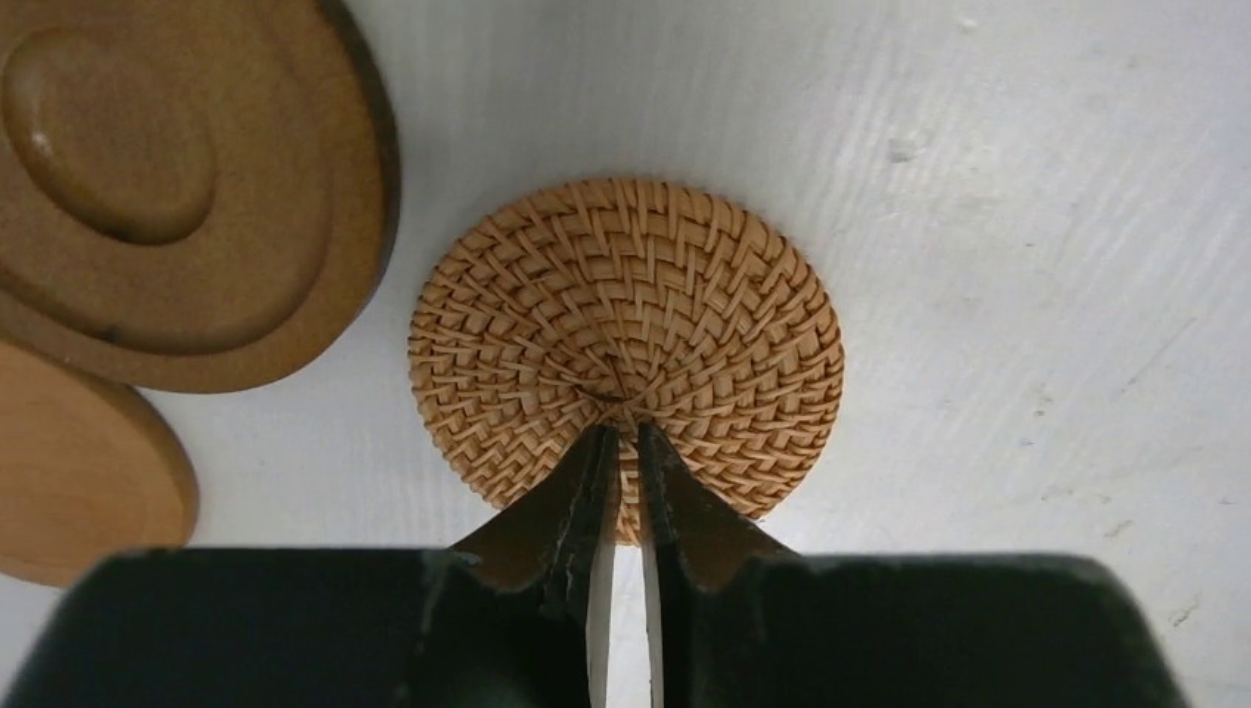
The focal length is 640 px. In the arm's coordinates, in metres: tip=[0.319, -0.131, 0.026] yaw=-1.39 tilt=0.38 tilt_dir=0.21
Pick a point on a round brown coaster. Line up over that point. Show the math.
Round brown coaster: pixel (623, 306)
Going straight down, the gripper lands at: (629, 417)
Error right in the image ≈ -0.001 m
Error up in the image ≈ 0.033 m
Image right, in the arm's axes = (cos(yaw), sin(yaw)) = (cos(-1.39), sin(-1.39)) = (0.180, -0.984)
Image up, in the arm's axes = (-sin(yaw), cos(yaw)) = (0.984, 0.180)
Move = error right × image right + error up × image up = -0.001 × (0.180, -0.984) + 0.033 × (0.984, 0.180) = (0.032, 0.007) m
Goal = tip + move = (0.319, -0.131) + (0.032, 0.007) = (0.351, -0.124) m
Distance to move = √(0.032² + 0.007²) = 0.033 m
Already lined up (within 0.02 m)? 0.033 ≥ 0.02, so no
